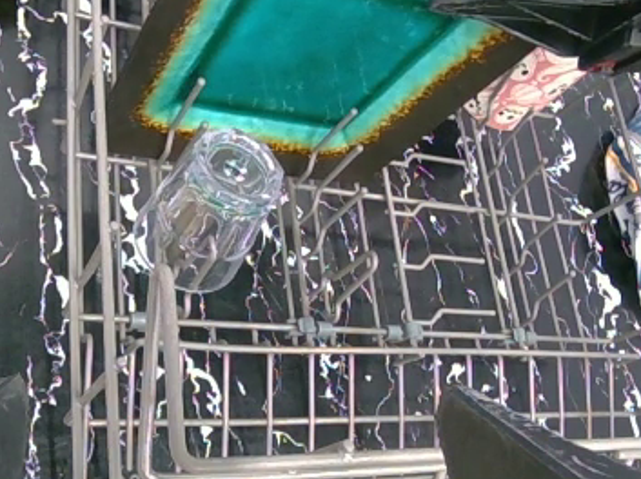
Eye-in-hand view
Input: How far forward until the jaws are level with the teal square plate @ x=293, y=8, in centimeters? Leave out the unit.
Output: 26.1
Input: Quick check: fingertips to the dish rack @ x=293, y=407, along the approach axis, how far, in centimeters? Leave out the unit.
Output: 18.7
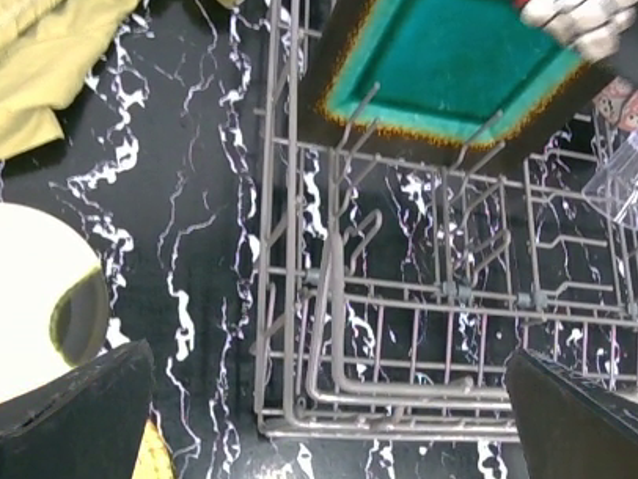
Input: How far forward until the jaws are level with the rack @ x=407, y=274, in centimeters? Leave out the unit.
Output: 27.1
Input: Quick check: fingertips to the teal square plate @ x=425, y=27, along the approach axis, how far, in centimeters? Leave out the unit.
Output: 29.6
